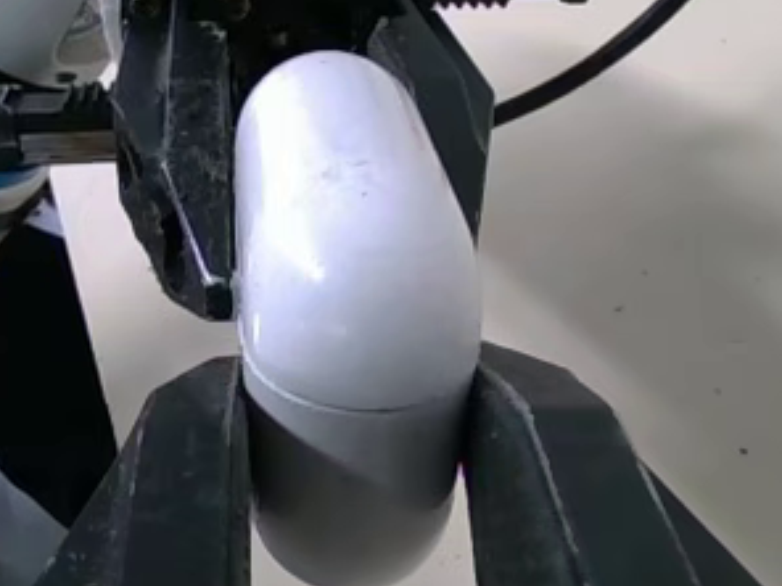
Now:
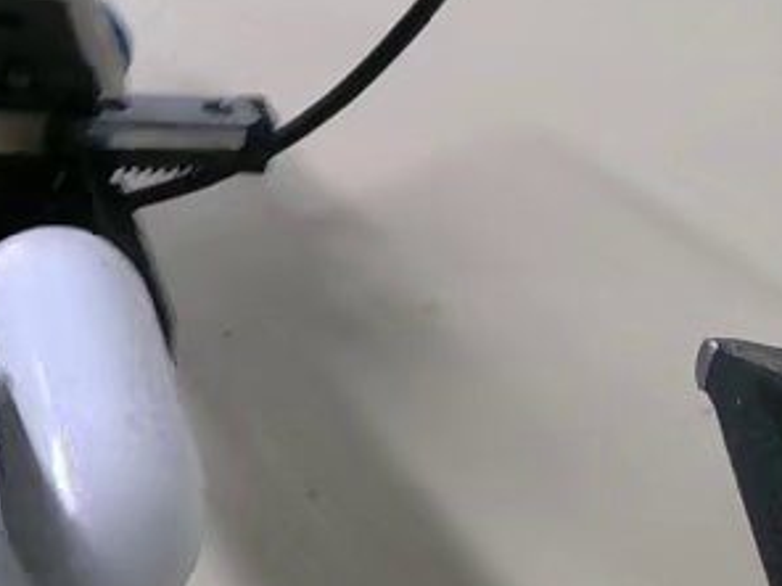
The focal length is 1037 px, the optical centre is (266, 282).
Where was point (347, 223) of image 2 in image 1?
[738, 136]
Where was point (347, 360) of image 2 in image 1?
[766, 273]
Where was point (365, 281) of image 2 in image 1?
[772, 189]
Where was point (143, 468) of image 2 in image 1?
moved
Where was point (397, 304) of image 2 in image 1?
out of view
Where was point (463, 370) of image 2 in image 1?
out of view
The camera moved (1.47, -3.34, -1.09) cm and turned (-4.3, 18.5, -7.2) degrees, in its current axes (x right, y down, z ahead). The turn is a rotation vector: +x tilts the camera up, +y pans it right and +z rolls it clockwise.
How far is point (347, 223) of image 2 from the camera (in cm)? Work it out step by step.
Same point in image 1: (738, 136)
Lens distortion: small
With the camera's turn undone = (738, 136) rotated by (4.3, -18.5, 7.2) degrees = (396, 108)
Parallax in y = 108 - 223 = -115 px
Pixels from centre = 108 - 282 = -174 px
Depth = (focal length · move down - pixels from centre · move ahead) / parallax = (1037 · (-3.34) - (-174) · (-1.09)) / (-115) = (-3463.58 - 189.66) / (-115) = -3653.24 / (-115) = 31.8 cm
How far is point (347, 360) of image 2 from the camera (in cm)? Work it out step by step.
Same point in image 1: (766, 273)
Lens distortion: small
With the camera's turn undone = (766, 273) rotated by (4.3, -18.5, 7.2) degrees = (401, 236)
Parallax in y = 236 - 360 = -124 px
Pixels from centre = 236 - 282 = -46 px
Depth = (focal length · move down - pixels from centre · move ahead) / parallax = (1037 · (-3.34) - (-46) · (-1.09)) / (-124) = (-3463.58 - 50.14) / (-124) = -3513.72 / (-124) = 28.3 cm
